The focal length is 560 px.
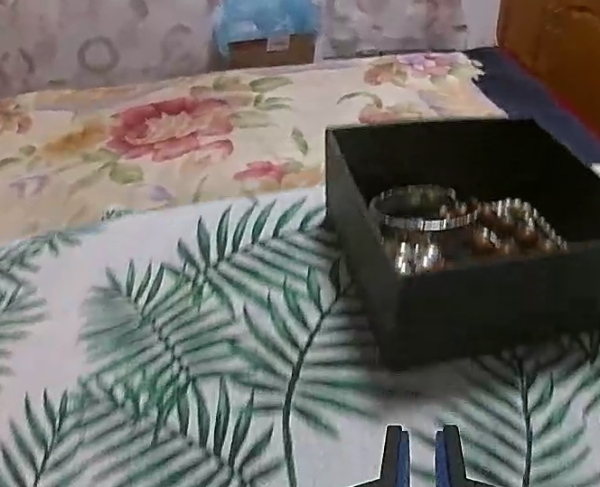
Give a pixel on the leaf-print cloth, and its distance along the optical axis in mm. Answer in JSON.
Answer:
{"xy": [172, 413], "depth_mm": 221}

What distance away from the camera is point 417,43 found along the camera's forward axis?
2103 millimetres

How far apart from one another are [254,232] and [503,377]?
6.28 inches

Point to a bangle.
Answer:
[414,214]

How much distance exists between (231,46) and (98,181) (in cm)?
103.5

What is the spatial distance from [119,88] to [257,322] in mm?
1218

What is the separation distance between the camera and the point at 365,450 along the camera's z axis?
7.93 inches

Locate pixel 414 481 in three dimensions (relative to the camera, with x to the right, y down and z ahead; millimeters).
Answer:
(40, 87, 188)

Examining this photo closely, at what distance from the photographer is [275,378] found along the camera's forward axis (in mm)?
233

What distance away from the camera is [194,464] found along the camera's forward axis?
20.1 cm

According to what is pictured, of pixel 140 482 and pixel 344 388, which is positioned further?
pixel 344 388

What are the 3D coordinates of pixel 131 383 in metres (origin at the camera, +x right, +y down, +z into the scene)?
(-0.077, 0.059, 0.235)

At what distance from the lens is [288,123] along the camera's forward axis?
1125 millimetres

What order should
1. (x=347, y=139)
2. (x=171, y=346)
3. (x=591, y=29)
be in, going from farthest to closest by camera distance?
(x=591, y=29)
(x=347, y=139)
(x=171, y=346)

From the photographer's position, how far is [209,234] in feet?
1.030

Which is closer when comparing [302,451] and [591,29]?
[302,451]

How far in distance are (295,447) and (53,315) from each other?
0.498 ft

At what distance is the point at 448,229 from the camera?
10.37 inches

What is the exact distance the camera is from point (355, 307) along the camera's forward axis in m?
0.265
